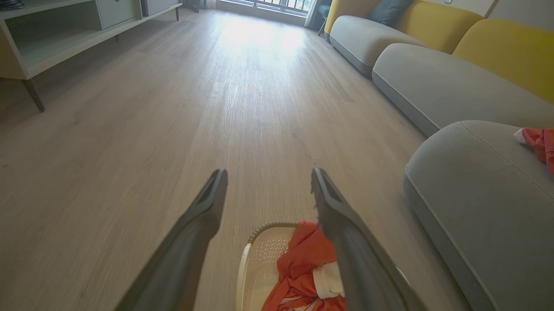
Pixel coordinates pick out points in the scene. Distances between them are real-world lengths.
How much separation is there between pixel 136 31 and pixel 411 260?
7.450 feet

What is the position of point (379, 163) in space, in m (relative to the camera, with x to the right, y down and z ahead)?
(0.457, 0.062, 0.923)

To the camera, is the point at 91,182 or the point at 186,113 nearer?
the point at 91,182

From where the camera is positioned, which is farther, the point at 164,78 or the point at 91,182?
the point at 164,78

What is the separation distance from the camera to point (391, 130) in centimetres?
118.1

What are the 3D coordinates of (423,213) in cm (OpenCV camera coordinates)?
(45.4, 19.9, 63.6)

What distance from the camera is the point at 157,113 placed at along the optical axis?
0.913 metres

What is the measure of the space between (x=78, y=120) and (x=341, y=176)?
1036 mm

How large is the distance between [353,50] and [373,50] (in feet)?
0.949

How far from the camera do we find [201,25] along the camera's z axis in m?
2.192

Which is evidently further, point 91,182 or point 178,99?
point 178,99

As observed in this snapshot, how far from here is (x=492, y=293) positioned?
0.421 meters

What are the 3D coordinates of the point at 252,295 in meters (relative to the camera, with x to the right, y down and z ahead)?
(-0.047, 0.316, 0.449)

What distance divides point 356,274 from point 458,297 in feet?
2.457

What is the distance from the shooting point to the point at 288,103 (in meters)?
1.199

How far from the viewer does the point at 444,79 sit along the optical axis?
104.1 cm

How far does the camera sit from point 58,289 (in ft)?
1.342

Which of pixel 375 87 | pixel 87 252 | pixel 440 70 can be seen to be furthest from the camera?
pixel 375 87

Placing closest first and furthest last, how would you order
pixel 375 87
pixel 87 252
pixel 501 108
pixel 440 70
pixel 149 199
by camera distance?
1. pixel 87 252
2. pixel 149 199
3. pixel 501 108
4. pixel 440 70
5. pixel 375 87

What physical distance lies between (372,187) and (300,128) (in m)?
0.413

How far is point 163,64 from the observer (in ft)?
4.274

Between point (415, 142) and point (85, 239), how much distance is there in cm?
138.1

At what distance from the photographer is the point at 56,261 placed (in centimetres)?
44.4
